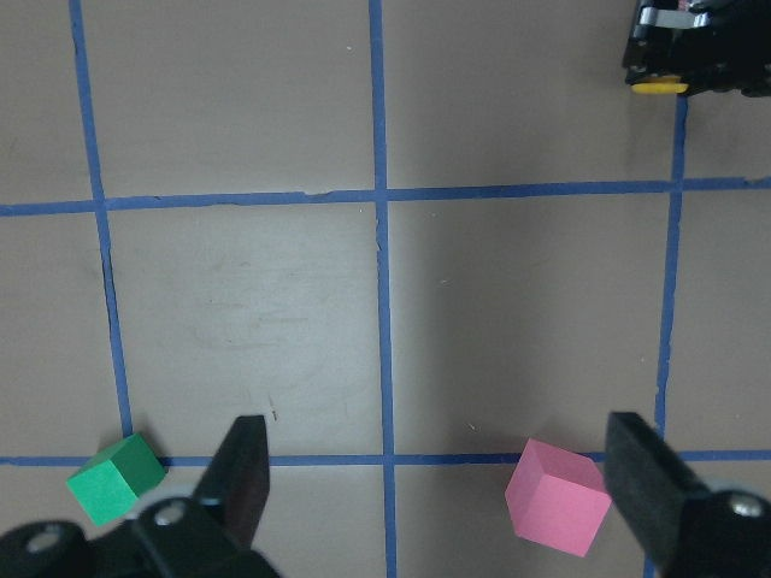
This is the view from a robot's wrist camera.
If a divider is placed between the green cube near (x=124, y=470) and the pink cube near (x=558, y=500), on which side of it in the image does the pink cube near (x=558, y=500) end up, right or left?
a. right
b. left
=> a. right
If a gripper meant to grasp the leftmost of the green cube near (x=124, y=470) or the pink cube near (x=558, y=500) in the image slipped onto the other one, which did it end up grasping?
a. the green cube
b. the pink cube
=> b. the pink cube
